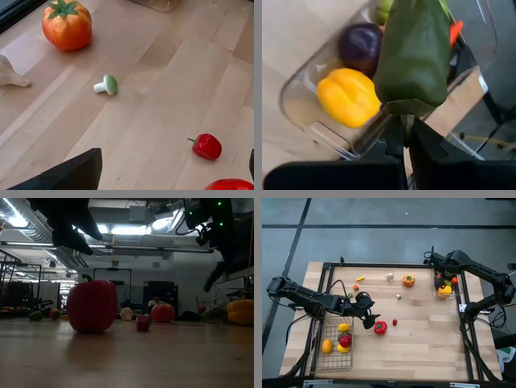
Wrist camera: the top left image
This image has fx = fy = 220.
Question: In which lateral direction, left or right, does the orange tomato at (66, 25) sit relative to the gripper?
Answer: left

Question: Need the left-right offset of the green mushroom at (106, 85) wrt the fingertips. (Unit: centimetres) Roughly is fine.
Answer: left: 8 centimetres

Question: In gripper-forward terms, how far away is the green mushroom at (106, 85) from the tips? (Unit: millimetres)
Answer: 218 millimetres

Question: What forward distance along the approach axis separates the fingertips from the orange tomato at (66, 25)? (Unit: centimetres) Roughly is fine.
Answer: 26 centimetres

